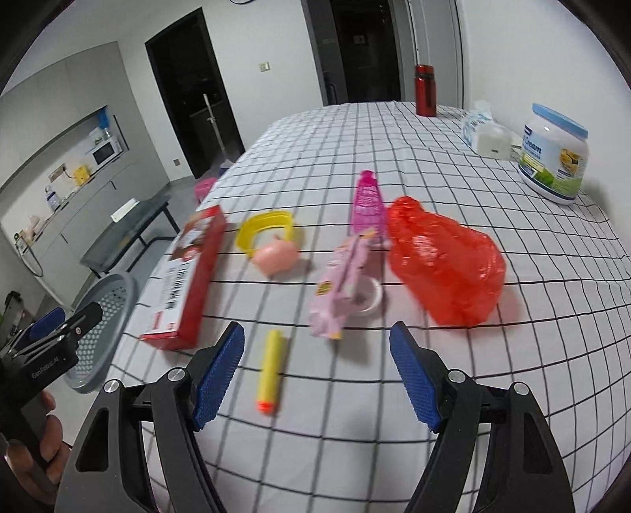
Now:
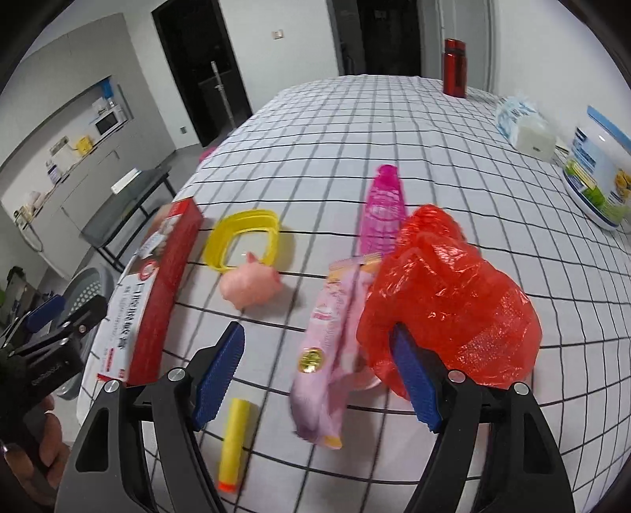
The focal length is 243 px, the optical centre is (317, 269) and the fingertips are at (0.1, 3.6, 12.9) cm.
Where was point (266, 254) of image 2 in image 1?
[285, 239]
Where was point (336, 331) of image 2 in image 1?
[340, 270]
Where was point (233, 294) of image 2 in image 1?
[265, 261]
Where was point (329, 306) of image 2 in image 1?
[336, 259]
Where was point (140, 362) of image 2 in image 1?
[187, 319]
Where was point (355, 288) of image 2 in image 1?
[355, 248]
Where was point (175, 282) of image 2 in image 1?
[211, 266]
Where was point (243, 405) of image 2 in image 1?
[276, 339]
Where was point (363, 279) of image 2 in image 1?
[361, 243]
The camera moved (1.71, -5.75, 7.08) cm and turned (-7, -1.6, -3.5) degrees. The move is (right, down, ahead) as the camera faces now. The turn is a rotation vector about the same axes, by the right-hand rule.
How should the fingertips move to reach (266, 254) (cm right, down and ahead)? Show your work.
Same point in image 1: (285, 239)
Lens distortion: small
With the camera's turn undone = (285, 239) rotated by (7, 1.6, 3.5) degrees = (294, 207)
Parallax in y = 207 - 254 = -47 px
Pixels from centre = 207 - 269 = -62 px
Depth = (focal length * move down - pixels from centre * move ahead) / parallax = (243 * (-5.75) - (-62) * 7.08) / (-47) = (-1397.25 - (-438.96)) / (-47) = -958.29 / (-47) = 20.4 cm
Right of the camera = (x - centre x) * depth / focal length = (266 - 317) * 20.4 / 243 = -4.3 cm
Down from the camera = (y - centre y) * depth / focal length = (254 - 269) * 20.4 / 243 = -1.3 cm
From the fingertips = (right, down, depth) - fingertips = (-4.3, -1.3, 20.4) - (0.1, 3.6, 12.9) = (-4.4, -4.9, 7.5) cm
Between the fingers? no
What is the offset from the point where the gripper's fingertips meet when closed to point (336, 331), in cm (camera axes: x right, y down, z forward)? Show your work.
Same point in image 1: (340, 270)
Lens distortion: small
With the camera's turn undone = (340, 270) rotated by (7, 1.6, 3.5) degrees = (348, 242)
Parallax in y = 242 - 331 = -89 px
Pixels from centre = 242 - 269 = -27 px
Depth = (focal length * move down - pixels from centre * move ahead) / parallax = (243 * (-5.75) - (-27) * 7.08) / (-89) = (-1397.25 - (-191.16)) / (-89) = -1206.09 / (-89) = 13.6 cm
Right of the camera = (x - centre x) * depth / focal length = (336 - 317) * 13.6 / 243 = 1.1 cm
Down from the camera = (y - centre y) * depth / focal length = (331 - 269) * 13.6 / 243 = 3.5 cm
From the fingertips = (right, down, depth) - fingertips = (1.1, 3.5, 13.6) - (0.1, 3.6, 12.9) = (1.0, -0.1, 0.7) cm
Between the fingers? maybe
